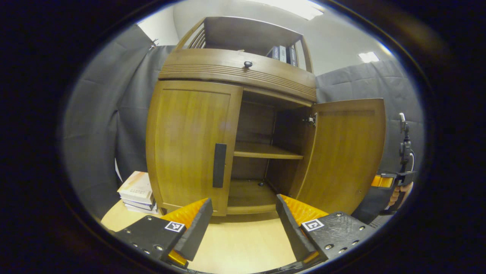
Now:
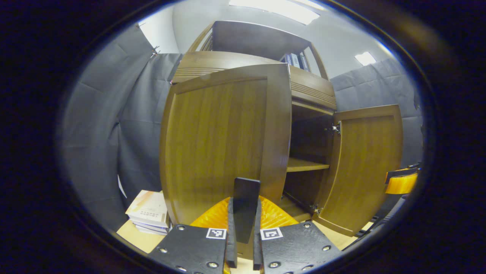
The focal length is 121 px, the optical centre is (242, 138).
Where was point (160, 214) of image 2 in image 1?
[146, 191]
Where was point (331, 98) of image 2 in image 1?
[311, 90]
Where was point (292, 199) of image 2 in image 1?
[270, 187]
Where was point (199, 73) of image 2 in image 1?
[181, 69]
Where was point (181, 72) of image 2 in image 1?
[165, 68]
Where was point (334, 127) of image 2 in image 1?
[310, 118]
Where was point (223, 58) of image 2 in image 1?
[204, 55]
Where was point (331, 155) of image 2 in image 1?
[306, 146]
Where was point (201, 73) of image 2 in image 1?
[182, 69]
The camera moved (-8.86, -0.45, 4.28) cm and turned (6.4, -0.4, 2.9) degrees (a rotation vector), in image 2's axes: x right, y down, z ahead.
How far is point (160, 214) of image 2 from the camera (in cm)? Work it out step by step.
In image 1: (146, 191)
Lens distortion: too large to triangulate
Depth by eye ≈ 29.9 cm
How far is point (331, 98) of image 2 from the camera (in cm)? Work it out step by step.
In image 1: (311, 90)
Lens distortion: too large to triangulate
Depth by eye ≈ 35.2 cm
